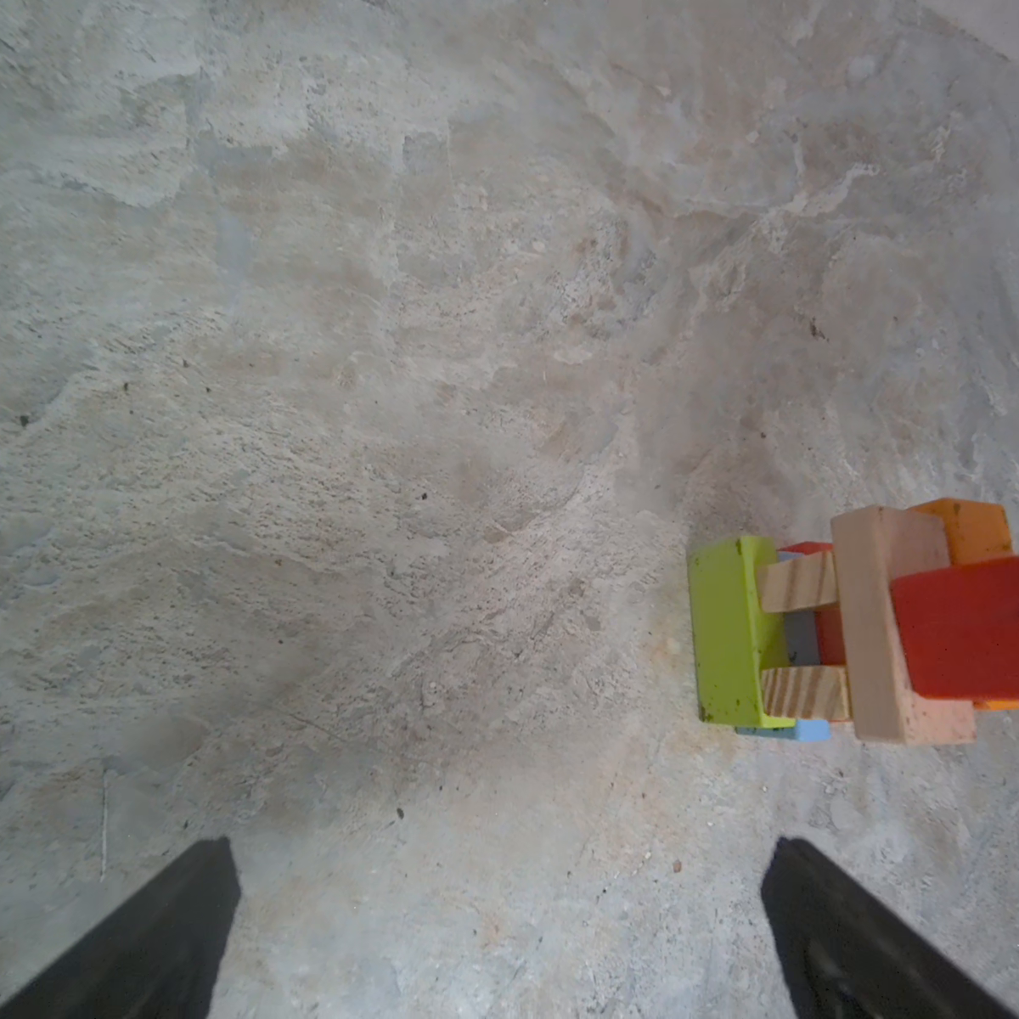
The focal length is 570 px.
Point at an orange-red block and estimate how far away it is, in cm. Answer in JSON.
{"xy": [1007, 627], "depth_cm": 12.8}
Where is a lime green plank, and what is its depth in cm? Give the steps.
Pixel: (741, 645)
Edges: (694, 639), (782, 630)
Apparent span = sqrt((782 - 694)^2 + (639 - 630)^2) = 88 px
True span: about 3.1 cm
Depth = focal length * true span / apparent span = 570 * 3.1 / 88 = 20.1 cm
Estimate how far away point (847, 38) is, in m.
0.348
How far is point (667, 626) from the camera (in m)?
0.214
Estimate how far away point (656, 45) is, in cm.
28.2
